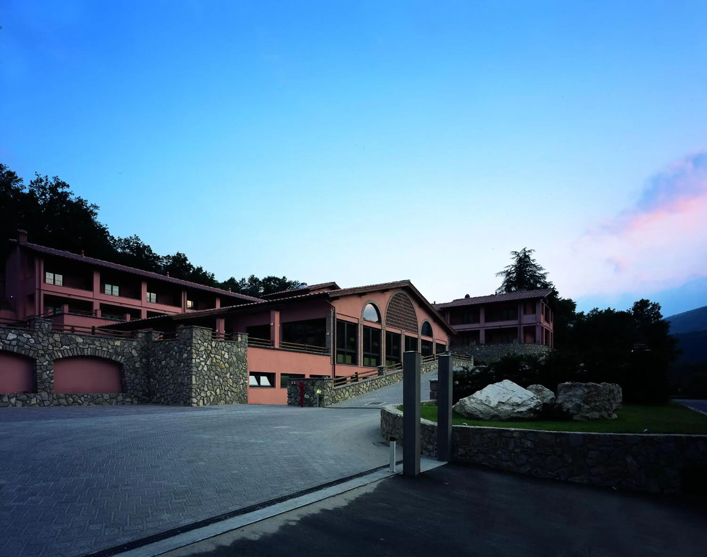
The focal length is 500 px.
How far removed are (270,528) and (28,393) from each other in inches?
800

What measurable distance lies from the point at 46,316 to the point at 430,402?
93.6ft

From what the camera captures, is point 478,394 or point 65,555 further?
point 478,394

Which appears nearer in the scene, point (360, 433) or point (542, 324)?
point (360, 433)

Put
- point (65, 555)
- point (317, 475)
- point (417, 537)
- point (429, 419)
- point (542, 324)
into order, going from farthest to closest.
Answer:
point (542, 324)
point (429, 419)
point (317, 475)
point (417, 537)
point (65, 555)

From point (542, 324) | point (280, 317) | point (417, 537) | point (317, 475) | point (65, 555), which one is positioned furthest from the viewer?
point (542, 324)

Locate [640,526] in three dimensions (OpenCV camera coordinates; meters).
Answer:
(3.88, 3.34, 6.69)

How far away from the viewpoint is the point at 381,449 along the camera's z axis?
1091 cm

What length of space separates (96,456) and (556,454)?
8268 mm

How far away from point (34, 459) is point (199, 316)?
20.9m

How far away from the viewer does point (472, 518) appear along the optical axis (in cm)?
652

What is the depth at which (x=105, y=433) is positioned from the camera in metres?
11.7

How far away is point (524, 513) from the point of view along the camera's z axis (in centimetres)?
696

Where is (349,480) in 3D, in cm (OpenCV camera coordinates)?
(-6, 320, 786)

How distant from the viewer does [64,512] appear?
5.84 meters

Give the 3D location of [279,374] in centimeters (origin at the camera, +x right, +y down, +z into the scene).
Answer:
(-410, 534, 2748)

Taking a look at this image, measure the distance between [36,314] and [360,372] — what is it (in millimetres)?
22815

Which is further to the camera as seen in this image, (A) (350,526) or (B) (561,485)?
(B) (561,485)

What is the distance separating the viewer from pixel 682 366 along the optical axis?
43.1m

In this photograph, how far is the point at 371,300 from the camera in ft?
115

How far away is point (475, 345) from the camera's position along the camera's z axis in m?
53.6

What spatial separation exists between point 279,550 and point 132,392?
71.4 feet

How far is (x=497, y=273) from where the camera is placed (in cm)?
7881
